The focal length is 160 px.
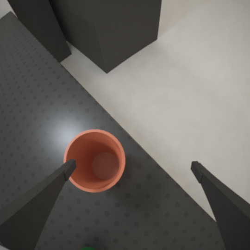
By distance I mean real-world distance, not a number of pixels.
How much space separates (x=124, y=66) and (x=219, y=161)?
95.8 cm

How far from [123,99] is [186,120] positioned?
44.1 cm

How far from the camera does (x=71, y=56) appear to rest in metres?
1.233

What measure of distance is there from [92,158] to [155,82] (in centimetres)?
97.6

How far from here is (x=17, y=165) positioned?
0.769 ft

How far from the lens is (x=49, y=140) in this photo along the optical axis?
0.811 ft

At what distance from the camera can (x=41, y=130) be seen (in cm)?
25.3

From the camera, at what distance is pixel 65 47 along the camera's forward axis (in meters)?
1.134

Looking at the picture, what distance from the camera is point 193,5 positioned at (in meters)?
1.466

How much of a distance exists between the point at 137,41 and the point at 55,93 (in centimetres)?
100.8

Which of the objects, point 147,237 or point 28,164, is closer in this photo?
point 147,237

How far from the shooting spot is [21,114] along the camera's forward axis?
0.268m

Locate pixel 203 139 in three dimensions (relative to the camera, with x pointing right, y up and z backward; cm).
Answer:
(50.3, -9.4, -93.8)

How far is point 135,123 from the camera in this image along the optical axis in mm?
1001

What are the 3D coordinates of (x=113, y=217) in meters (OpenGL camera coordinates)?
(-0.017, -0.134, -0.203)
